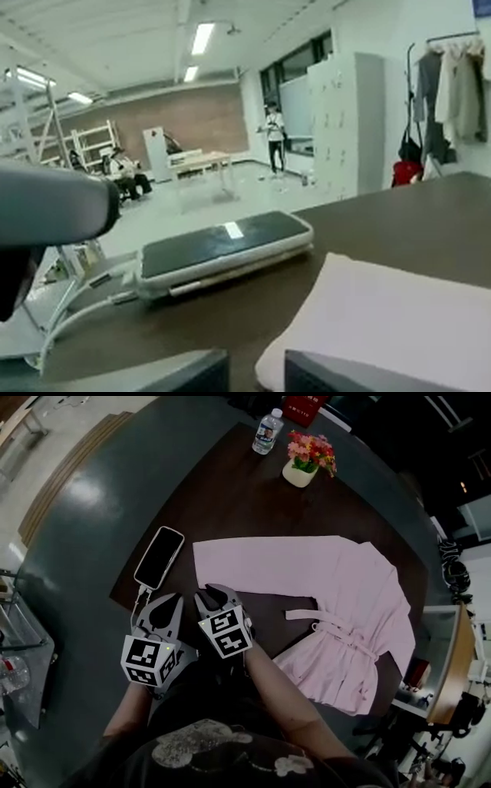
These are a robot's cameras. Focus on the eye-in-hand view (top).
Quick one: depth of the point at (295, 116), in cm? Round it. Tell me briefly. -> The depth of the point at (295, 116) is 532 cm.
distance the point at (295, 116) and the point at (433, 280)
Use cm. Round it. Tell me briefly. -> The Euclidean distance from the point at (295, 116) to the point at (433, 280) measures 556 cm.
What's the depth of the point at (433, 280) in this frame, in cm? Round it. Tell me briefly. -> Along the camera's viewing axis, the point at (433, 280) is 17 cm out.
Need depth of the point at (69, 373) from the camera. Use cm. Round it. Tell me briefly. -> The estimated depth of the point at (69, 373) from the camera is 12 cm.
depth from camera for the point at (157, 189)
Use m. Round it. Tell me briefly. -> From the lens, the point at (157, 189) is about 5.55 m away.
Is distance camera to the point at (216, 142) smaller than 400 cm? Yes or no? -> No
